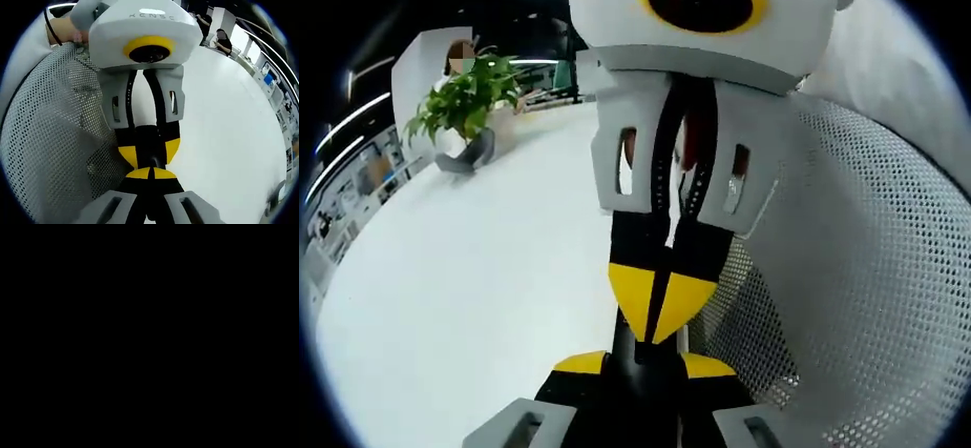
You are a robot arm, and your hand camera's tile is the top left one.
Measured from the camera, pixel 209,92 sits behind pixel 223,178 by 12 cm.
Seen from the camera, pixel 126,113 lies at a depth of 10 cm.
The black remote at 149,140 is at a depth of 13 cm.
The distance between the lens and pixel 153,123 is 18 cm.
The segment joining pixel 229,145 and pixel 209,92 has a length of 16 cm.
